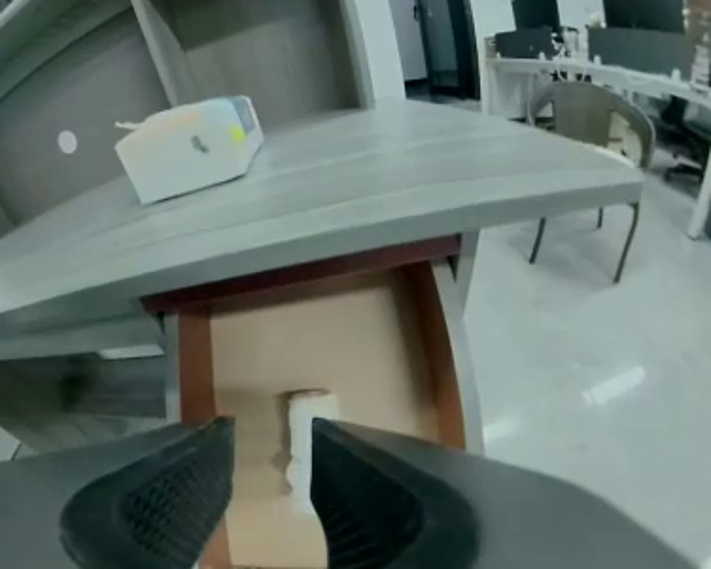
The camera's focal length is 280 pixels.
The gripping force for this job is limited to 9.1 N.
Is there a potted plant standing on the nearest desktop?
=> No, there is no potted plant on the nearest desktop.
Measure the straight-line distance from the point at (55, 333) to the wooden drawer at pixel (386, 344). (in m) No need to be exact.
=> 0.27 m
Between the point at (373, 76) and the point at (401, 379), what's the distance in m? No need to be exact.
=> 0.46 m
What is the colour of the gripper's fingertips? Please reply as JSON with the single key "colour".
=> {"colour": "black"}
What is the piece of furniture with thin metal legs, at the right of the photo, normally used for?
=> Sitting on
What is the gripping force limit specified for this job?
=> 9.1 N
